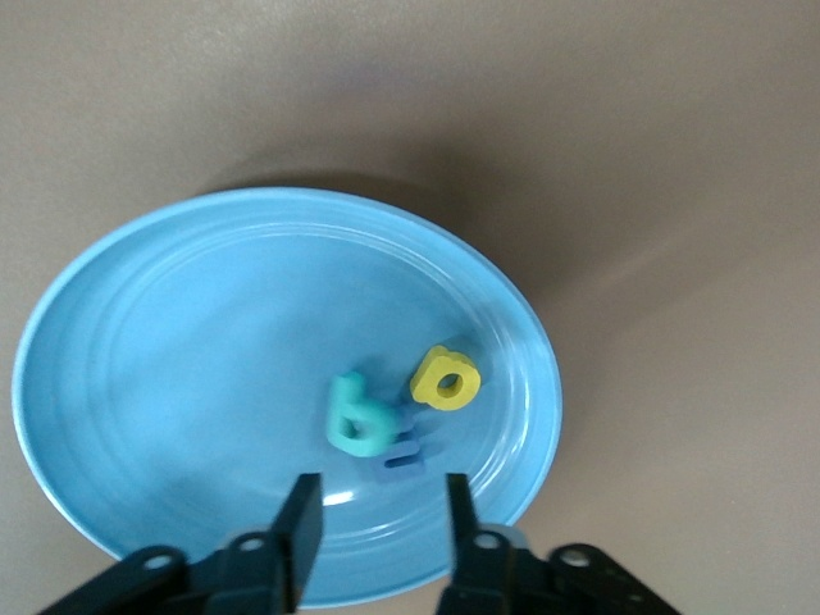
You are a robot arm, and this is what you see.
For alignment with the blue plate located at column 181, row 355, what lateral step should the arm take? Left: 7.8 cm
what is distance of the blue plate to the camera 18.8 cm
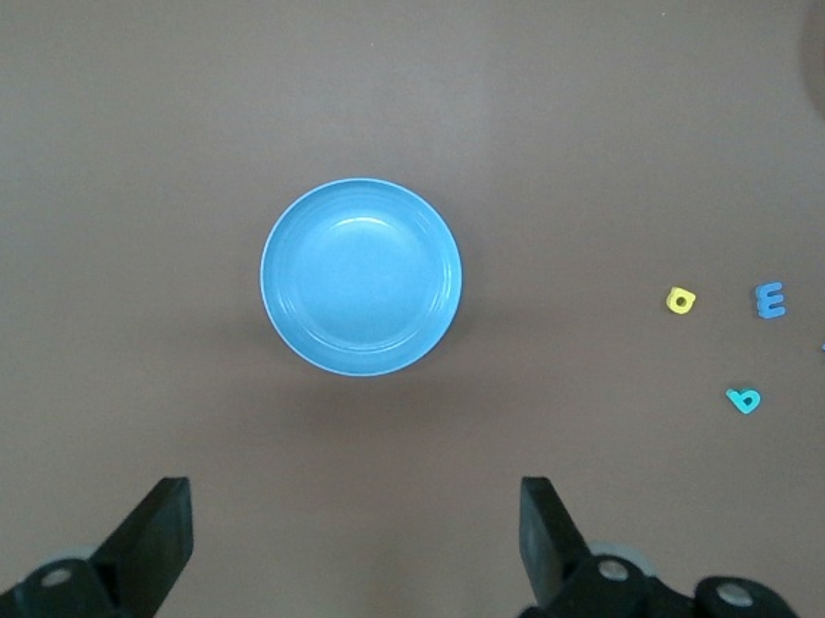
what is distance of the blue plate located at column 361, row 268 to the camera 56.9 cm
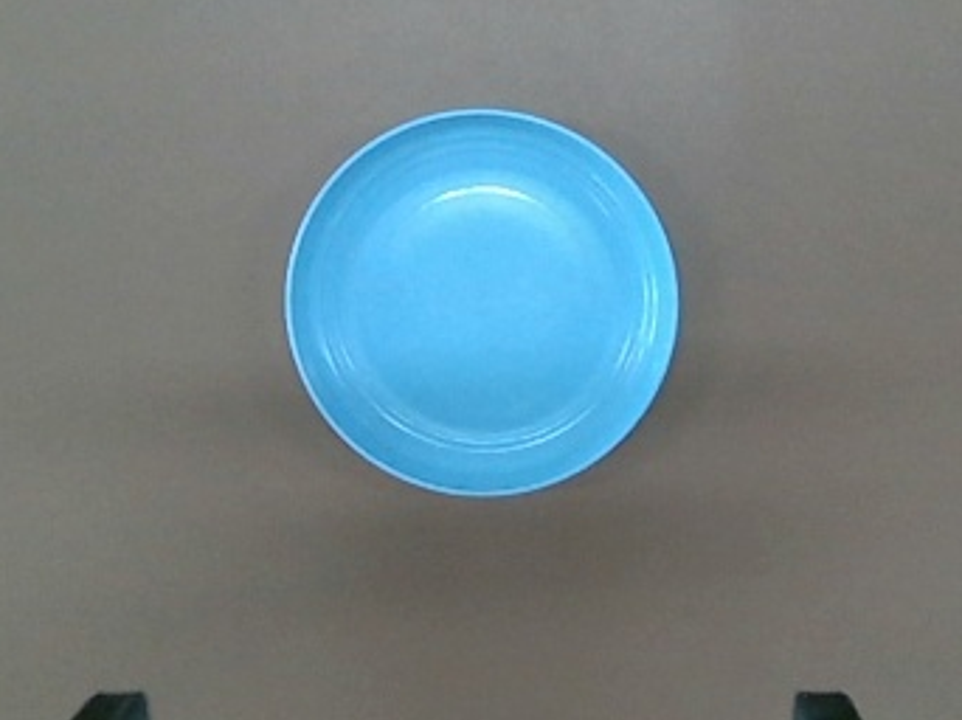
what is distance of the blue plate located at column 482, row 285 to the camera 56.9 cm
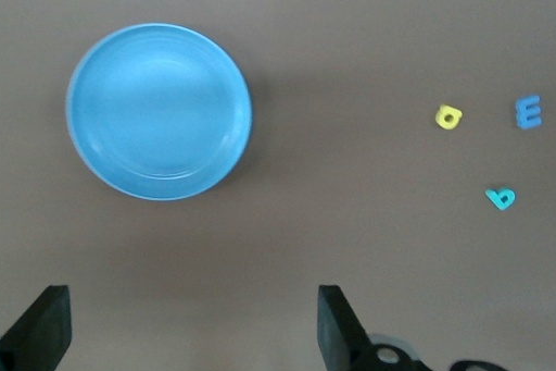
what is distance of the blue plate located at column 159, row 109 to the camera 47.5 cm
